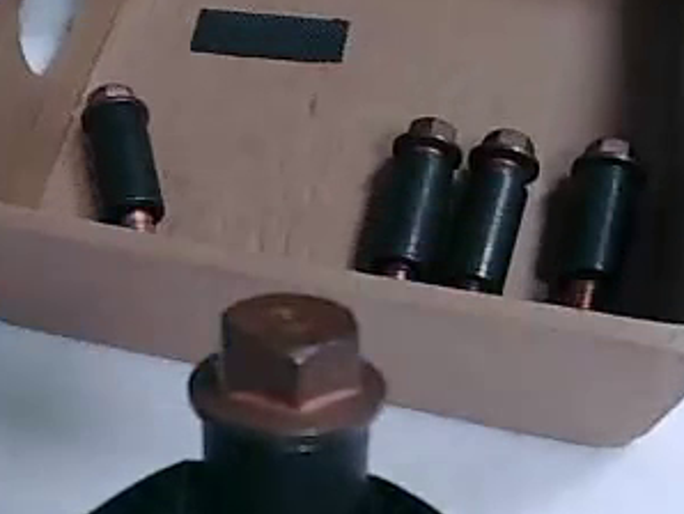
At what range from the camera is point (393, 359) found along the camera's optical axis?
0.799ft

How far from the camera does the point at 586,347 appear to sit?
218 millimetres

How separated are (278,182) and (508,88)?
7.7cm

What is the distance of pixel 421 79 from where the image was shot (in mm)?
328

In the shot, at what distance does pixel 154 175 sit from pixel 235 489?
0.20 meters

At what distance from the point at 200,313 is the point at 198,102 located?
0.330 ft

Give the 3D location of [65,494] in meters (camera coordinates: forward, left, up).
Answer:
(0.267, 0.073, -0.063)

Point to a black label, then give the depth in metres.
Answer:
(269, 37), 0.338 metres

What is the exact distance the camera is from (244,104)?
1.071 feet

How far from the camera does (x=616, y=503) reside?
0.26m

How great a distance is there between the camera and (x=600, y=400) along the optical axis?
0.24 m

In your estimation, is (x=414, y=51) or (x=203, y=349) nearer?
(x=203, y=349)

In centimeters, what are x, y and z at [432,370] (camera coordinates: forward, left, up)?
(24.4, -2.2, -2.7)

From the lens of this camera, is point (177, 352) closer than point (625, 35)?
Yes

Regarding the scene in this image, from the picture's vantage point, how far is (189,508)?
122 millimetres

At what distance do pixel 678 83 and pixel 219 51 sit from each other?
5.59 inches

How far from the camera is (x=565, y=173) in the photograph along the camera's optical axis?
0.31 metres

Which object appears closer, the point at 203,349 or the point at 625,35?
the point at 203,349
